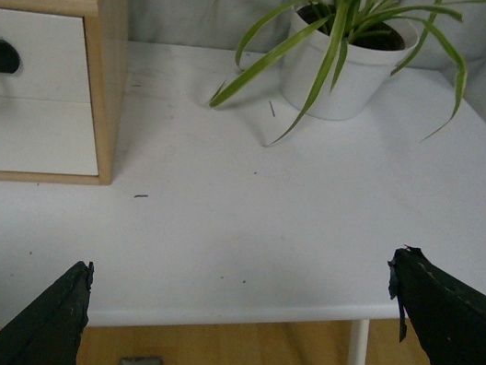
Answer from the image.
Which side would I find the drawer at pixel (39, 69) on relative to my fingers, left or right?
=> left
